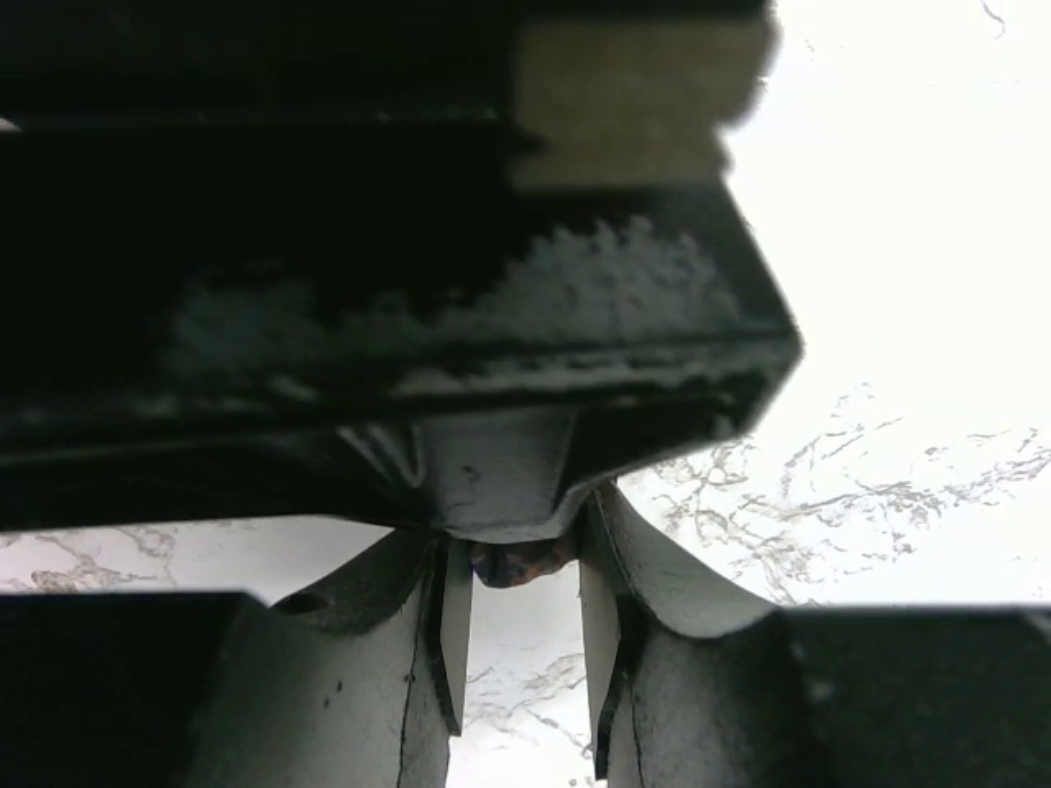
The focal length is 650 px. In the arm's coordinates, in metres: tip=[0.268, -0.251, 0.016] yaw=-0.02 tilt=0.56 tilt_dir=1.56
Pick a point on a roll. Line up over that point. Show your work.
Roll: pixel (518, 562)
Spot straight below the gripper: (527, 477)
Error right in the image ≈ -0.001 m
Error up in the image ≈ -0.009 m
Image right, in the arm's axes = (cos(yaw), sin(yaw)) = (cos(-0.02), sin(-0.02)) = (1.000, -0.020)
Image up, in the arm's axes = (-sin(yaw), cos(yaw)) = (0.020, 1.000)
Move = error right × image right + error up × image up = -0.001 × (1.000, -0.020) + (-0.009) × (0.020, 1.000) = (-0.001, -0.009) m
Goal = tip + move = (0.268, -0.251) + (-0.001, -0.009) = (0.267, -0.260) m
Length of the move = √((-0.001)² + (-0.009)²) = 0.009 m
Lined up already (within 0.02 m)? 0.009 < 0.02, so yes
